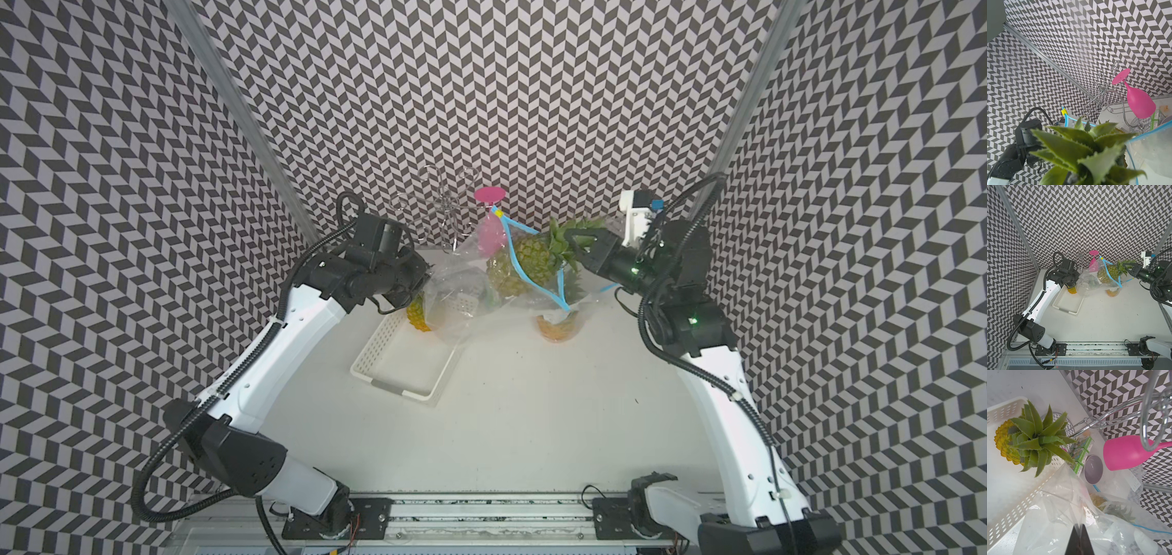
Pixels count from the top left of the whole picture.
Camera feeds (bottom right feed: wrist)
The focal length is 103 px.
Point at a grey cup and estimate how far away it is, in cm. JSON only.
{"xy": [1093, 469], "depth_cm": 45.9}
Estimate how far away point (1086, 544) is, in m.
0.066
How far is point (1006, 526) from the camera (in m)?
0.246
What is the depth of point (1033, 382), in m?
0.337
